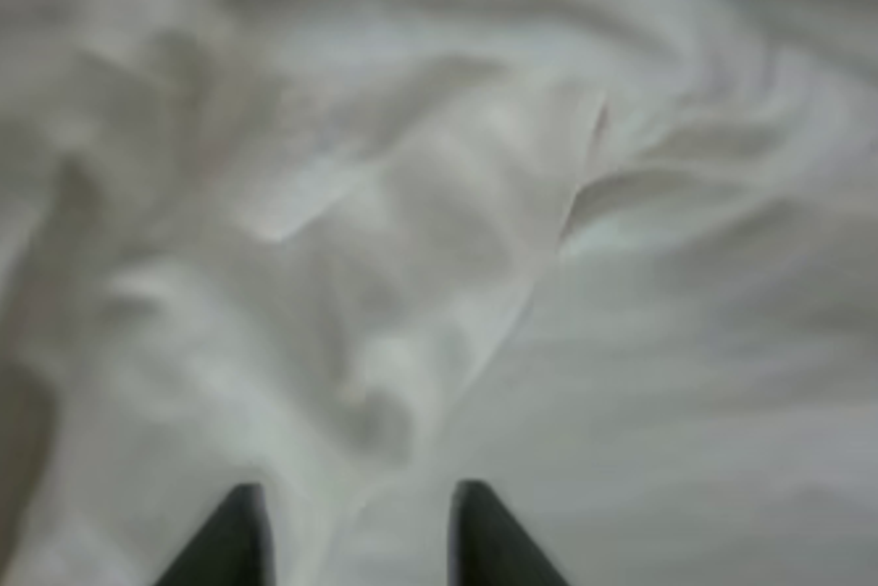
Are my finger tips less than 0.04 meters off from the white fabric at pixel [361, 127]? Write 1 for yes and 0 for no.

0

